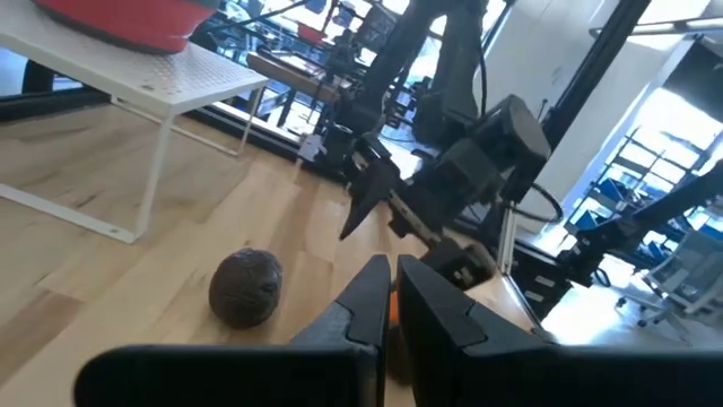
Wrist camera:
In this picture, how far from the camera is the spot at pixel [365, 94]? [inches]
25.3 in.

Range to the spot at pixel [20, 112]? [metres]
0.419 m.

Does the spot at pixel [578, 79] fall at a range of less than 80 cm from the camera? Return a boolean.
True

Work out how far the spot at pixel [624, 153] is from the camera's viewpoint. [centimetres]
378.0 cm.

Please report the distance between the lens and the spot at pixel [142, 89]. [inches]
11.0 in.

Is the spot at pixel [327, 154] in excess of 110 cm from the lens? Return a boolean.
False

